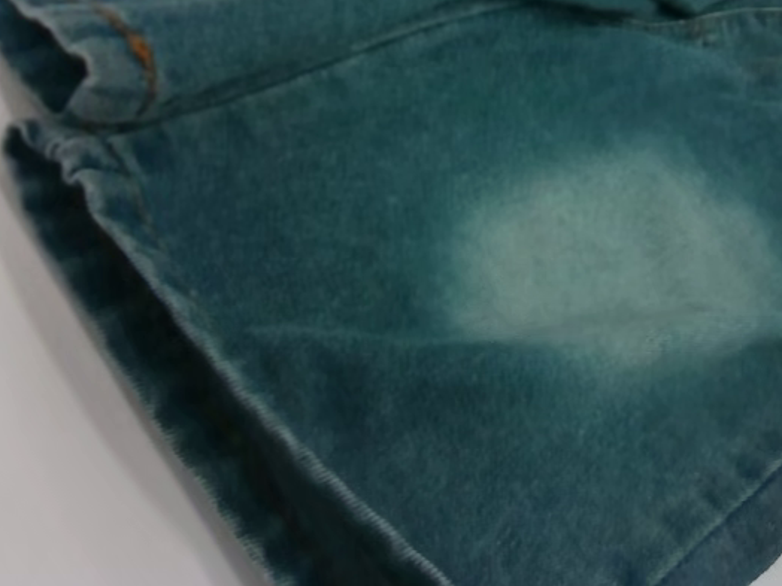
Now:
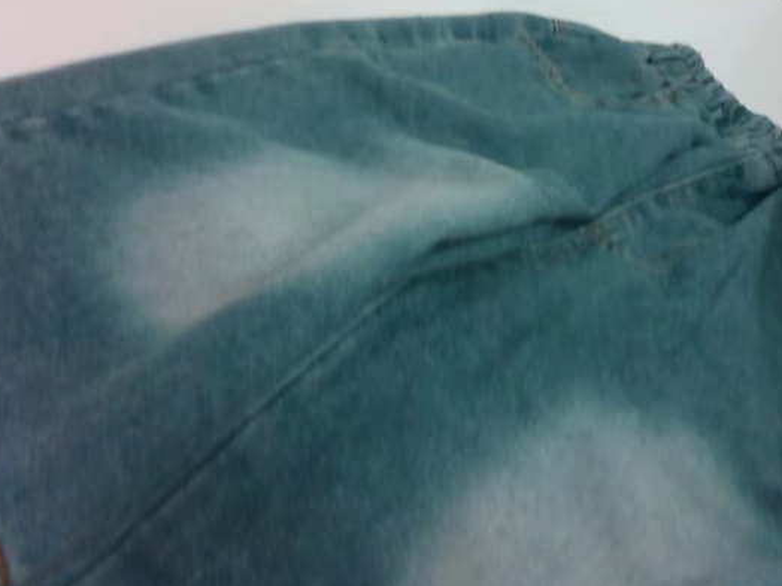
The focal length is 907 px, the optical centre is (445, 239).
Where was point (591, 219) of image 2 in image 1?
[693, 15]
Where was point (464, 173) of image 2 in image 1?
out of view
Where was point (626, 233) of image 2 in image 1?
[722, 38]
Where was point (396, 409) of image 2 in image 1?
[487, 100]
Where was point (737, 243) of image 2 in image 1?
out of view
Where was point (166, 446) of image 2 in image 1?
[295, 32]
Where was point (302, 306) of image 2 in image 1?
out of view
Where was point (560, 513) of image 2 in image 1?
[618, 227]
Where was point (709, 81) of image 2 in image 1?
out of view
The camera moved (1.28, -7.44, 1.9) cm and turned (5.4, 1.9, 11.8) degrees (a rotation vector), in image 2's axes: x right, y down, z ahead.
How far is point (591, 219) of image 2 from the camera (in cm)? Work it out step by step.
In image 1: (693, 15)
Lens distortion: small
Corrected for the turn = (693, 15) rotated by (-5.4, -1.9, -11.8) degrees = (616, 63)
Parallax in y = 63 − 219 = -156 px
Pixels from centre = 63 − 239 = -176 px
Depth = (focal length × move down − pixels from centre × move ahead) ÷ parallax = (907 × (-7.44) − (-176) × 1.9) ÷ (-156) = (-6748.08 − (-334.4)) ÷ (-156) = -6413.68 ÷ (-156) = 41.1 cm
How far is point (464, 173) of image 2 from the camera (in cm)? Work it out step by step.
In image 1: out of view, so can't triangulate
Depth ≈ 37.3 cm
